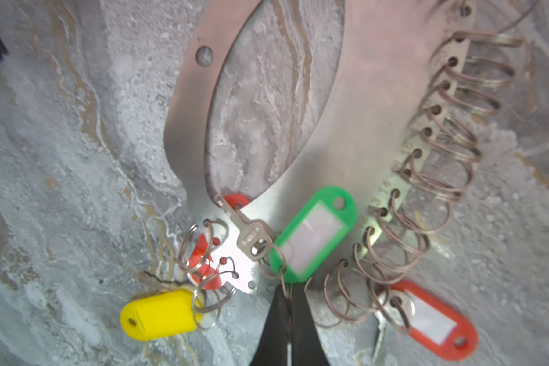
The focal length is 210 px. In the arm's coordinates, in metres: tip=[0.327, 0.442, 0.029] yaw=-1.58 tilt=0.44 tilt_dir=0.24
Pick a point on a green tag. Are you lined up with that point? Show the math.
Green tag: pixel (313, 234)
Spot straight below the gripper: (288, 282)
Offset right in the picture ≈ 0.013 m
Offset up in the picture ≈ 0.026 m
Picture right, in the arm's axes = (cos(yaw), sin(yaw)) = (cos(-1.58), sin(-1.58)) = (-0.009, -1.000)
Picture up, in the arm's axes = (-sin(yaw), cos(yaw)) = (1.000, -0.009)
Move = offset right × picture right + offset up × picture up = 0.013 × (-0.009, -1.000) + 0.026 × (1.000, -0.009) = (0.026, -0.013) m
New position = tip + move = (0.327, 0.442) + (0.026, -0.013) = (0.353, 0.429) m
Distance to move = √(0.026² + (-0.013)²) = 0.029 m
Lined up (within 0.02 m)? 0.029 ≥ 0.02, so no
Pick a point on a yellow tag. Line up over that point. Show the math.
Yellow tag: pixel (159, 313)
Spot straight below the gripper: (288, 282)
Offset right in the picture ≈ -0.069 m
Offset up in the picture ≈ -0.018 m
Picture right, in the arm's axes = (cos(yaw), sin(yaw)) = (cos(-1.58), sin(-1.58)) = (-0.009, -1.000)
Picture up, in the arm's axes = (-sin(yaw), cos(yaw)) = (1.000, -0.009)
Move = offset right × picture right + offset up × picture up = -0.069 × (-0.009, -1.000) + (-0.018) × (1.000, -0.009) = (-0.017, 0.069) m
New position = tip + move = (0.327, 0.442) + (-0.017, 0.069) = (0.310, 0.511) m
Distance to move = √((-0.017)² + 0.069²) = 0.071 m
Lined up already (within 0.02 m)? 0.071 ≥ 0.02, so no
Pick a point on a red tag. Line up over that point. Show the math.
Red tag: pixel (434, 323)
Spot straight below the gripper: (288, 282)
Offset right in the picture ≈ 0.069 m
Offset up in the picture ≈ -0.014 m
Picture right, in the arm's axes = (cos(yaw), sin(yaw)) = (cos(-1.58), sin(-1.58)) = (-0.009, -1.000)
Picture up, in the arm's axes = (-sin(yaw), cos(yaw)) = (1.000, -0.009)
Move = offset right × picture right + offset up × picture up = 0.069 × (-0.009, -1.000) + (-0.014) × (1.000, -0.009) = (-0.015, -0.069) m
New position = tip + move = (0.327, 0.442) + (-0.015, -0.069) = (0.312, 0.373) m
Distance to move = √((-0.015)² + (-0.069)²) = 0.071 m
Lined up already (within 0.02 m)? 0.071 ≥ 0.02, so no
